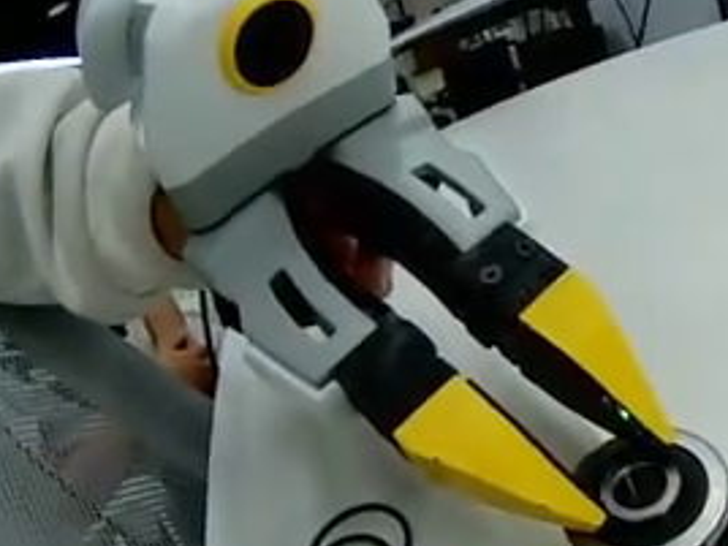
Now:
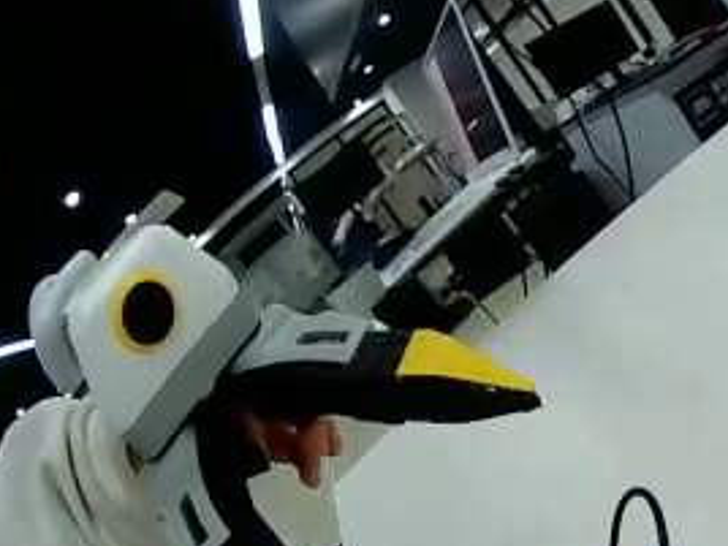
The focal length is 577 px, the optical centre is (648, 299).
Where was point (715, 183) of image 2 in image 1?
[724, 54]
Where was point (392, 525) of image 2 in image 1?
hidden
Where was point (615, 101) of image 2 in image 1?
out of view
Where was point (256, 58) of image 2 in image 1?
out of view
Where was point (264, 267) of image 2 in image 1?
hidden
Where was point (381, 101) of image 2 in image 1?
out of view
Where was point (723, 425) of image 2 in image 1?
[643, 251]
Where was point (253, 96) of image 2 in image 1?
out of view
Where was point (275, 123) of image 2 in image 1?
out of view
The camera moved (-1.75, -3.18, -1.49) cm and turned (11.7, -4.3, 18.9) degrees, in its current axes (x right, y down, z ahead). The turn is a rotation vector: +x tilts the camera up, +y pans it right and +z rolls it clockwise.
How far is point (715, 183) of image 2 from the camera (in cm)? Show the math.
Same point in image 1: (724, 54)
Lens distortion: too large to triangulate
Depth by eye ~ 59.1 cm
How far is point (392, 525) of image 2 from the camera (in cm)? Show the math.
Same point in image 1: hidden, so can't triangulate
Depth by eye ~ 37.1 cm
